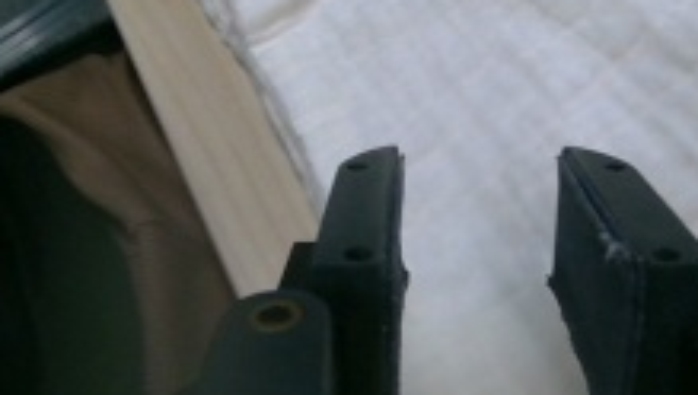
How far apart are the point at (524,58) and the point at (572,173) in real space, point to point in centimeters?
8.3
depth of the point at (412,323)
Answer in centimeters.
15.0
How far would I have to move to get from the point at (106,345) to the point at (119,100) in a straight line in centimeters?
14.3
